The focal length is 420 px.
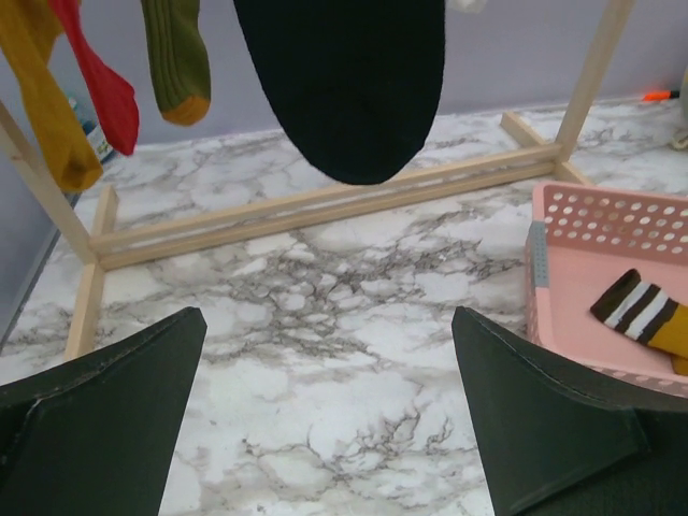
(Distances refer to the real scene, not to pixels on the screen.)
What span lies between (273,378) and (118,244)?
0.768 ft

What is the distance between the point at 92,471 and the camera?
0.277 feet

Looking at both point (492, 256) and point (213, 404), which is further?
point (492, 256)

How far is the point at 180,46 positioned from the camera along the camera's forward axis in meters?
0.445

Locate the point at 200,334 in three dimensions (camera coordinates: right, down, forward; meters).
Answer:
(-0.052, 0.025, 0.148)

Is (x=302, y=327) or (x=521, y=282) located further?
(x=521, y=282)

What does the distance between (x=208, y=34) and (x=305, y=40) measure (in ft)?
1.619

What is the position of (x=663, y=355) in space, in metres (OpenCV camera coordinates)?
(0.288, 0.084, 0.379)

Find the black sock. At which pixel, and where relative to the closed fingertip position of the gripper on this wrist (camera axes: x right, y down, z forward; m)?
(344, 75), offset (0.005, -0.100, 0.033)

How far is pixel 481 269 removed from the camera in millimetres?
462

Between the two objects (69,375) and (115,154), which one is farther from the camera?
(115,154)

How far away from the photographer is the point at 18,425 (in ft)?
0.214

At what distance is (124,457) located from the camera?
0.314ft

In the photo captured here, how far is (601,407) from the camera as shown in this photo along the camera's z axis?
0.209 feet

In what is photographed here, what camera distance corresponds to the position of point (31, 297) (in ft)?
1.501

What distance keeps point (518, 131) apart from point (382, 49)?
517 mm

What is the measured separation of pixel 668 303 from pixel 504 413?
16.29 inches

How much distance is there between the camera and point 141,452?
0.104m
